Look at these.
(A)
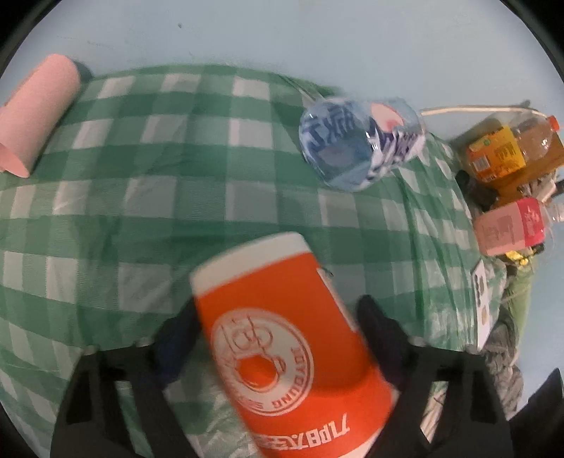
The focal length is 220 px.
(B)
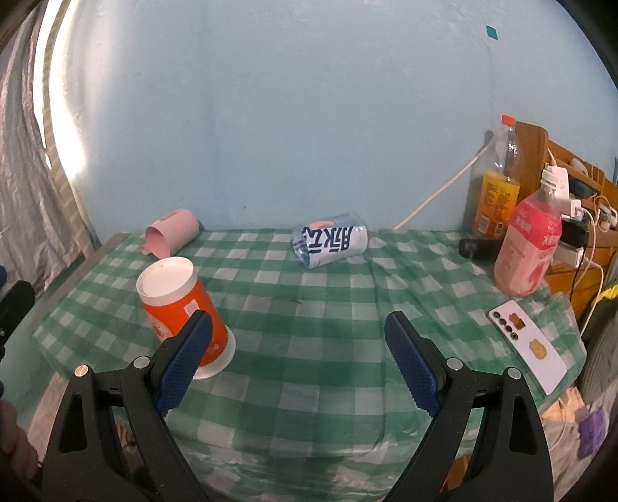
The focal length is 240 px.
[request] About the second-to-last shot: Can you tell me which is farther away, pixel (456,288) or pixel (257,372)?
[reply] pixel (456,288)
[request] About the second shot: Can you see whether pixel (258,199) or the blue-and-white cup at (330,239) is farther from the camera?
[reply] pixel (258,199)
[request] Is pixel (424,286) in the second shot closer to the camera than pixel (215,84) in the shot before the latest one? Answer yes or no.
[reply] no
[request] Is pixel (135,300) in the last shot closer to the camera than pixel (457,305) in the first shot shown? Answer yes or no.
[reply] no
